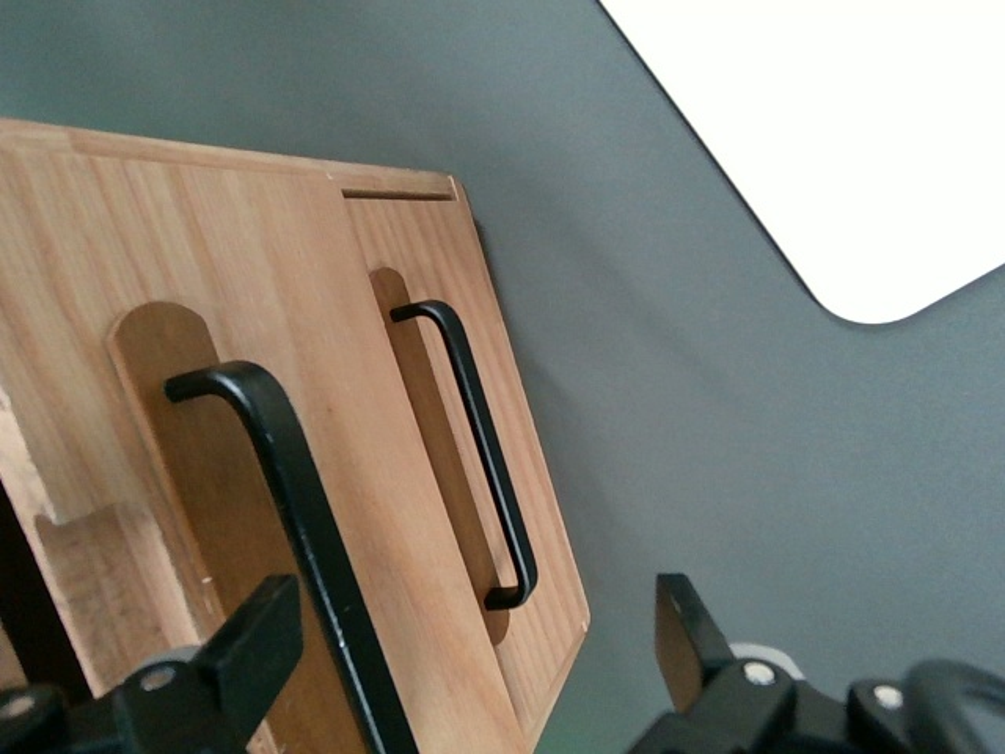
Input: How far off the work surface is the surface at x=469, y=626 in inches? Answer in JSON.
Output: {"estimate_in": 6.6}
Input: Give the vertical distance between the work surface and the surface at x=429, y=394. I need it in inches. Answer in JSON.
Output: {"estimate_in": 5.0}
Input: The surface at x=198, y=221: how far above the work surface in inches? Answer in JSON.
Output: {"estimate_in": 9.3}
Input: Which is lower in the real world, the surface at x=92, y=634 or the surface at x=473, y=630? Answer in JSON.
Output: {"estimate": "surface at x=473, y=630"}
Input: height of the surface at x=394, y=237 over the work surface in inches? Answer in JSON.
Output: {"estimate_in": 4.1}
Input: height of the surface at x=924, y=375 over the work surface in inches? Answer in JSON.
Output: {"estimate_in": 0.0}
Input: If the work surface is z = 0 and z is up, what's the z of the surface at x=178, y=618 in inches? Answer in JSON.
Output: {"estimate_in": 11.5}
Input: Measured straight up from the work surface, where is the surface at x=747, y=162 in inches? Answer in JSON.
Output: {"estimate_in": 0.0}
